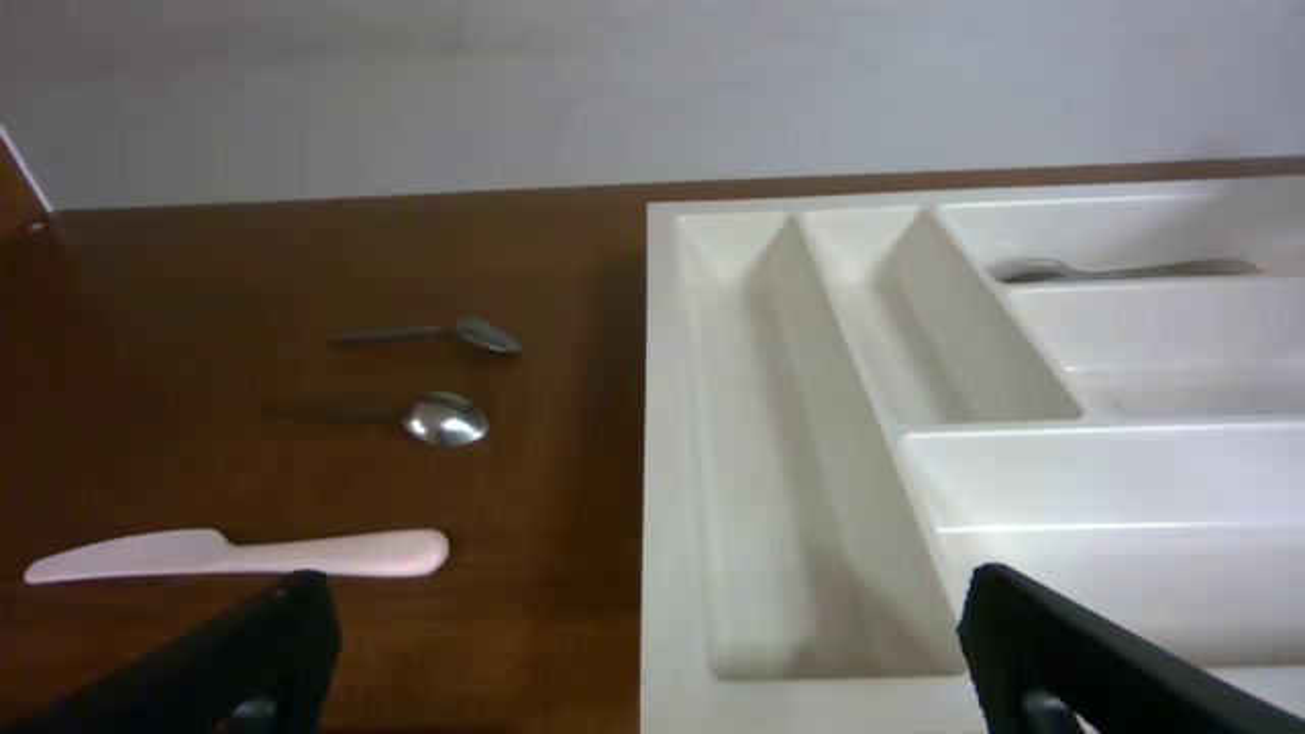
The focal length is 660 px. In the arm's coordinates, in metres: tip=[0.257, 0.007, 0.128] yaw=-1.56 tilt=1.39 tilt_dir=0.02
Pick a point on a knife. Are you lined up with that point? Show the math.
Knife: pixel (245, 553)
Where the gripper would land if it went straight down: below the image
Error right in the image ≈ -0.180 m
Error up in the image ≈ 0.119 m
Image right, in the arm's axes = (cos(yaw), sin(yaw)) = (cos(-1.56), sin(-1.56)) = (0.011, -1.000)
Image up, in the arm's axes = (-sin(yaw), cos(yaw)) = (1.000, 0.011)
Move = error right · image right + error up · image up = -0.180 · (0.011, -1.000) + 0.119 · (1.000, 0.011) = (0.117, 0.181) m
New position = tip + move = (0.257, 0.007) + (0.117, 0.181) = (0.374, 0.188) m
Distance to move = √(0.117² + 0.181²) = 0.216 m
Lined up (within 0.02 m)? 0.216 ≥ 0.02, so no
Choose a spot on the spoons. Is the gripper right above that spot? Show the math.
Spoons: pixel (486, 335)
Where the gripper would land if it went straight down: below the image
Error right in the image ≈ -0.106 m
Error up in the image ≈ 0.269 m
Image right, in the arm's axes = (cos(yaw), sin(yaw)) = (cos(-1.56), sin(-1.56)) = (0.011, -1.000)
Image up, in the arm's axes = (-sin(yaw), cos(yaw)) = (1.000, 0.011)
Move = error right · image right + error up · image up = -0.106 · (0.011, -1.000) + 0.269 · (1.000, 0.011) = (0.268, 0.109) m
New position = tip + move = (0.257, 0.007) + (0.268, 0.109) = (0.525, 0.116) m
Distance to move = √(0.268² + 0.109²) = 0.289 m
Lined up (within 0.02 m)? 0.289 ≥ 0.02, so no
